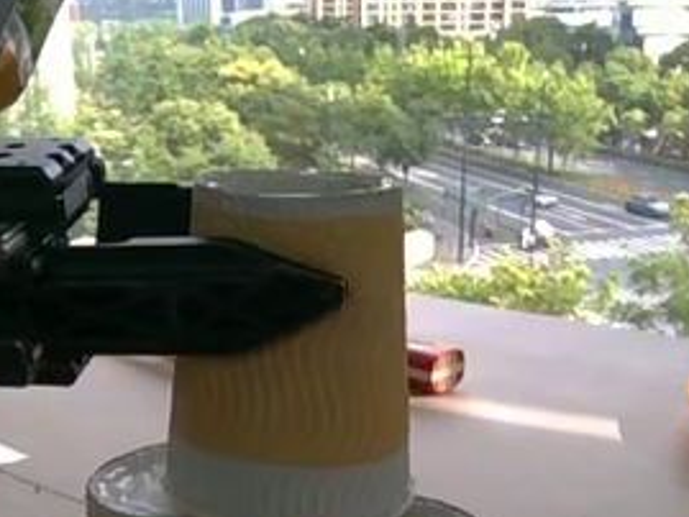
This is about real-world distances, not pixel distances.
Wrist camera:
Length of the straight line joining pixel (664, 421) and pixel (239, 188)?
35.9 cm

distance camera pixel (26, 421)
53.5 cm

how far away is pixel (239, 188) from the camera in this shot
25.2 cm

If I'm looking through this camera, how far away is pixel (364, 444)?
25.6 cm

Check the photo: how much farther is pixel (664, 421) than pixel (329, 392)?
29.1 cm

